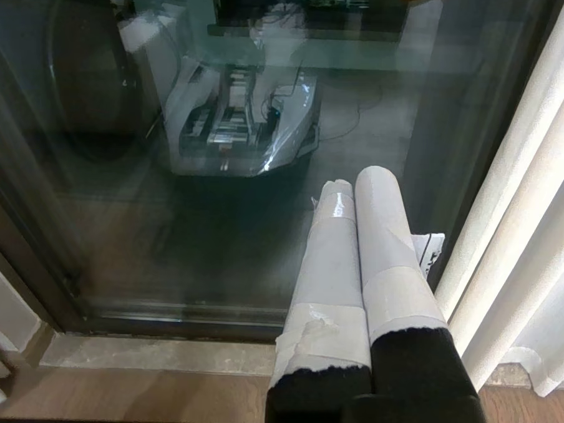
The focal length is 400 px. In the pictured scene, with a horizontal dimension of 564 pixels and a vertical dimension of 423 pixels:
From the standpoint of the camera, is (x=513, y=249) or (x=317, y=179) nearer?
(x=513, y=249)

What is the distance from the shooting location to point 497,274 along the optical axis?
499mm

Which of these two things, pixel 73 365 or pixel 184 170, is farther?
pixel 73 365

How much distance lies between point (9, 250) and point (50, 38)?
46.1 cm

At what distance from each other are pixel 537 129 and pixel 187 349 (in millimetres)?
887

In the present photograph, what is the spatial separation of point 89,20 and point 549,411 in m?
1.066

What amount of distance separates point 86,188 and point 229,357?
0.500m

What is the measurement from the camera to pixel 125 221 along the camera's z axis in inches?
31.13

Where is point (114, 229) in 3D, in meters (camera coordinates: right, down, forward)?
(-0.321, 0.036, 0.811)

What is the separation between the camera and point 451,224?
0.677 meters

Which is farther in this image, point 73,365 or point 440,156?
point 73,365

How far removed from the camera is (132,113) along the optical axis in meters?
0.624

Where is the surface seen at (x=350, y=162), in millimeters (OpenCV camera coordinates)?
(109, -77, 628)

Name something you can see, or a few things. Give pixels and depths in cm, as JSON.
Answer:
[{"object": "stone sill", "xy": [157, 355], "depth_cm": 98.4}]

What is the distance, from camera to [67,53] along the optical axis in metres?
0.570

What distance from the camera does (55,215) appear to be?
792mm

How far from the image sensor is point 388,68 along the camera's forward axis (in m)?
0.515

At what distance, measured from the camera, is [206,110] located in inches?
23.76
